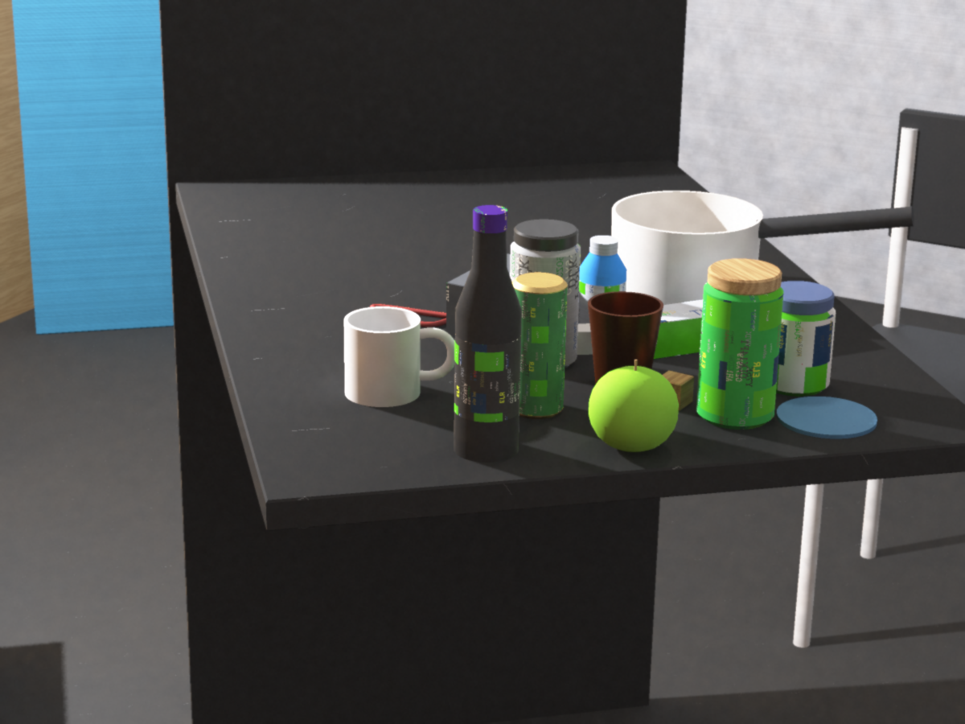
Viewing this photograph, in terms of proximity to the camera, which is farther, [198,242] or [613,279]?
[198,242]

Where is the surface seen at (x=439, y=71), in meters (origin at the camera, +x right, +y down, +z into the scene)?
(-0.059, -0.398, 2.616)

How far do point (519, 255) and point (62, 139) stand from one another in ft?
9.04

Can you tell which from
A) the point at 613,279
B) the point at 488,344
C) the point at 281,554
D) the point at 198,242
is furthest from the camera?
the point at 281,554

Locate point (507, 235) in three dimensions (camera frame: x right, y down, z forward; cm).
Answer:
(3.2, -15.9, 239.0)

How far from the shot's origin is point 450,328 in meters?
2.01

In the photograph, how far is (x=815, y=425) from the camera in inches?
71.90

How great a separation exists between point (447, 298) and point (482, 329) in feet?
1.00

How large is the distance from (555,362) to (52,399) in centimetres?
261.6

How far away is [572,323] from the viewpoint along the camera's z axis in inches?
76.68

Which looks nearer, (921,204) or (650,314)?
(650,314)

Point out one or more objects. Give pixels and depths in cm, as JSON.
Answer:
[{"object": "can", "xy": [542, 343], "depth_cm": 180.7}, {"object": "jar", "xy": [805, 339], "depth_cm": 187.6}]

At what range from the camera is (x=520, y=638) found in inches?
116.90

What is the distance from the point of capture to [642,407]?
5.664 ft

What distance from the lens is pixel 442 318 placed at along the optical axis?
6.895ft

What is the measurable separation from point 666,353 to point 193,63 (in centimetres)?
88.0

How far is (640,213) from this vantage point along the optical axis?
7.338ft

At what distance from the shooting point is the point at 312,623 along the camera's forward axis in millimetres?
2878
